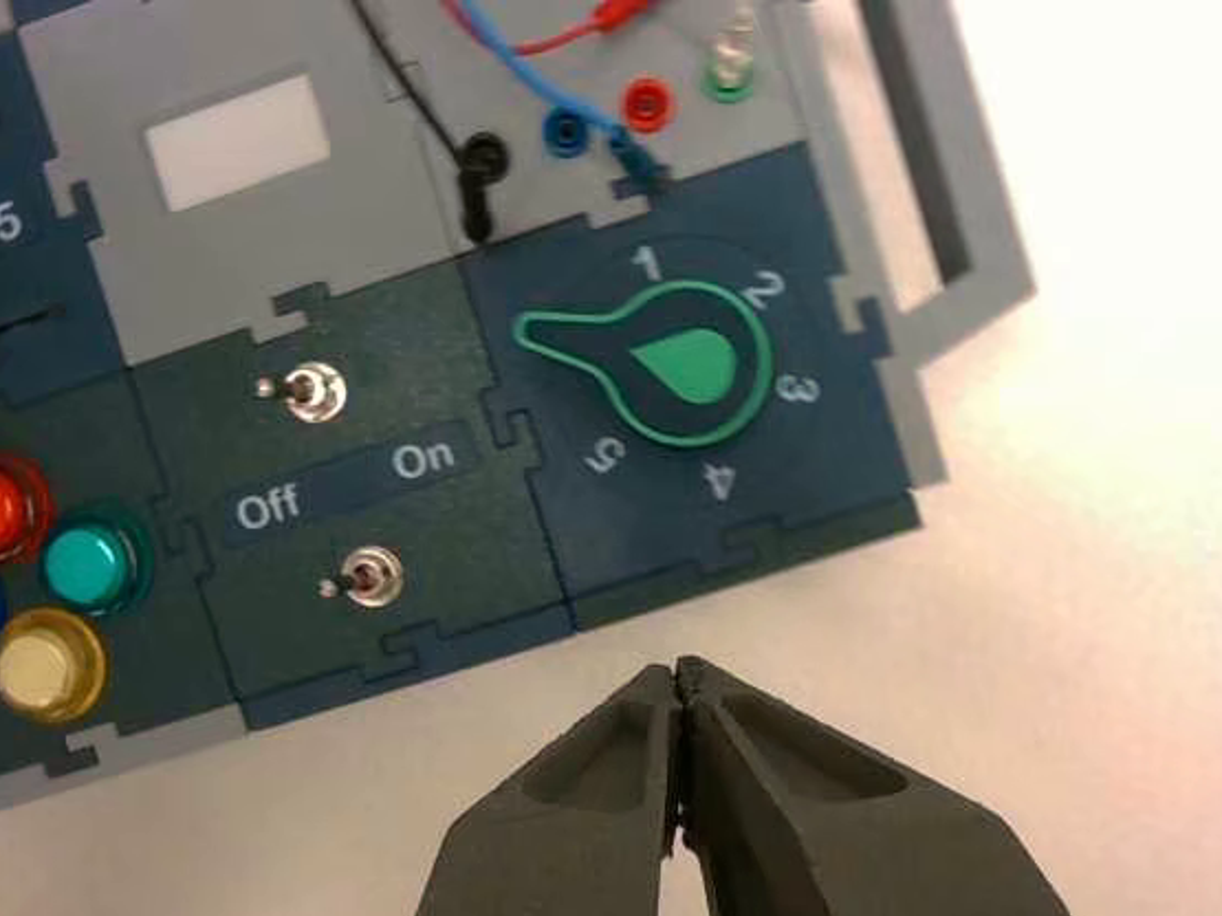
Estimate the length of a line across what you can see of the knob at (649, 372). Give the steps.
Actual span ≈ 3.8 cm
Edge pixels: (633, 297), (666, 445)
Span in pixels = √((666 − 633)² + (445 − 297)²) = 152 px
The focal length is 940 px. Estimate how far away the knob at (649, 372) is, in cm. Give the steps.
Distance from the camera = focal length × actual span / span in pixels = 940 × 3.8 / 152 = 23.5 cm
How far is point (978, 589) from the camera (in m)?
0.341
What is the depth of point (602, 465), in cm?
25.8
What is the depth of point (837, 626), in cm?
34.4
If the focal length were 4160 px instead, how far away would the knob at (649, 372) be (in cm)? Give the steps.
Distance from the camera = focal length × actual span / span in pixels = 4160 × 3.8 / 152 = 104.0 cm
